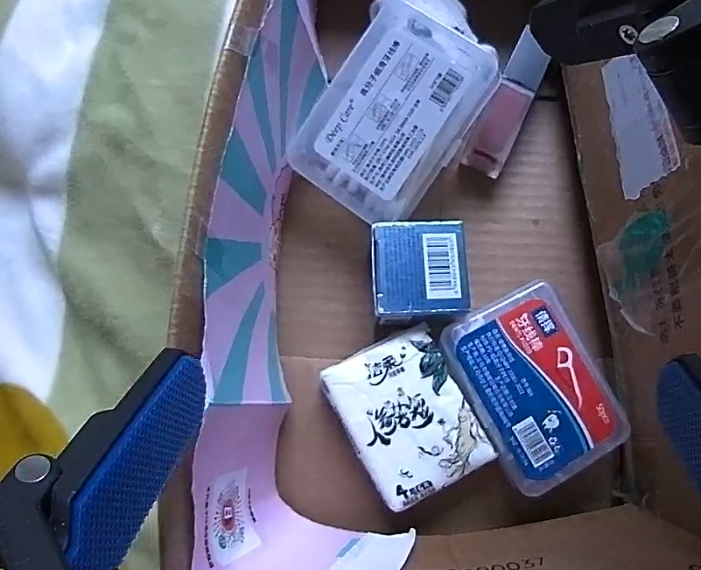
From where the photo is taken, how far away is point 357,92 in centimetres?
21.3

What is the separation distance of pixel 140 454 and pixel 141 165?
189 millimetres

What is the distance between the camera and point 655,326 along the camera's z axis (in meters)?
0.183

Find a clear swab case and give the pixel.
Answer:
(394, 115)

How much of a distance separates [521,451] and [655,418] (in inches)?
2.20

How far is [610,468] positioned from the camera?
211 millimetres

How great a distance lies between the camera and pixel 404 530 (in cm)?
20.9

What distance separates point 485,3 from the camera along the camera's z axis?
265 millimetres

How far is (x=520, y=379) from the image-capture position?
0.664 ft

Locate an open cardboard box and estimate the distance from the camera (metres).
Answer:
[683, 281], 0.168 metres

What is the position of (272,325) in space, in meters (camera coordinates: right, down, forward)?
(-0.032, 0.017, 0.220)

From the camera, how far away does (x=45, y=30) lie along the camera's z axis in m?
0.254

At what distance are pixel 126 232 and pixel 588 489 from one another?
0.243m

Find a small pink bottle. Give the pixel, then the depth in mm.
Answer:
[508,115], 238 mm

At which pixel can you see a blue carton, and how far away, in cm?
(420, 268), 20.8 cm

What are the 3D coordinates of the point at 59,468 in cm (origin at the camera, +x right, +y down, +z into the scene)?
(-5.0, 3.3, 7.9)

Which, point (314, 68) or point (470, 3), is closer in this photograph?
point (314, 68)

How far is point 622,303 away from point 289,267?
14.5cm

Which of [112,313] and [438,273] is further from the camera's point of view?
[112,313]

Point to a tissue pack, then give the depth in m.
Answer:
(403,417), 0.202 m

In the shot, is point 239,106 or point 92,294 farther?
point 92,294

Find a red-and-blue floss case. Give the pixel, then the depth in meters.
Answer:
(538,399), 0.199 meters

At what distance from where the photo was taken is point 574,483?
211 millimetres
